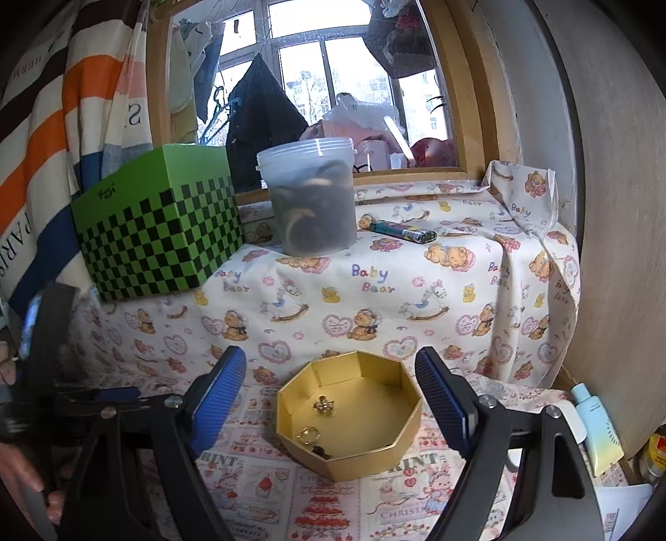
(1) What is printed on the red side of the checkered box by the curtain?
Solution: The checkered box isn't red; it is green with black checks.
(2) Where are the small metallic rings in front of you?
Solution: Inside the gold octagonal box
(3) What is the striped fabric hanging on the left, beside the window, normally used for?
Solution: It looks like a curtain, which is normally used to cover a window for privacy or to block light.
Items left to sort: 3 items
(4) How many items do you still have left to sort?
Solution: I have 3 items left to sort.
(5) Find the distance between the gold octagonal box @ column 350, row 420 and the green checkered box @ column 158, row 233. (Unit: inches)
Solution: Just about 9.7 inches.
